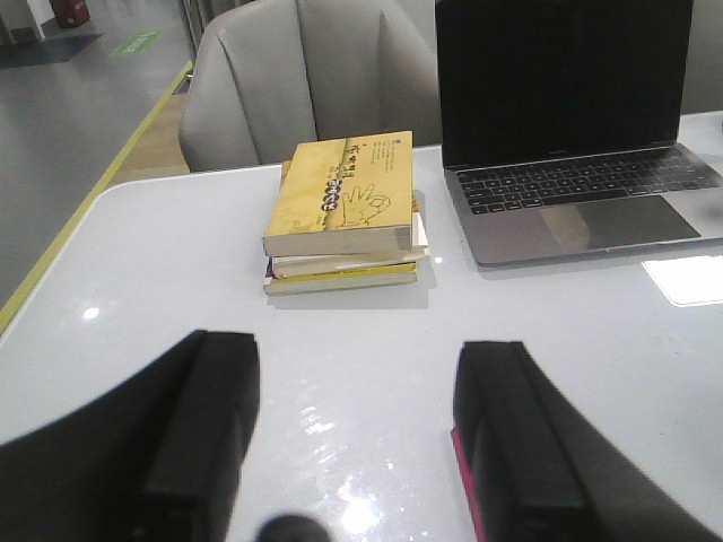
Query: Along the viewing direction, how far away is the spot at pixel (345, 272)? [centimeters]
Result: 55.0 cm.
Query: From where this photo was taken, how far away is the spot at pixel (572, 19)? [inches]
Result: 25.6 in.
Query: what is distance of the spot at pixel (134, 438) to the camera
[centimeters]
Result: 7.6 cm.
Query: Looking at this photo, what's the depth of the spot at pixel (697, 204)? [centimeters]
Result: 59.4 cm.
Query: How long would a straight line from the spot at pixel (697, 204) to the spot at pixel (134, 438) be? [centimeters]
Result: 65.0 cm.
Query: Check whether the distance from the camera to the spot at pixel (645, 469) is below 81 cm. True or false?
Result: True.
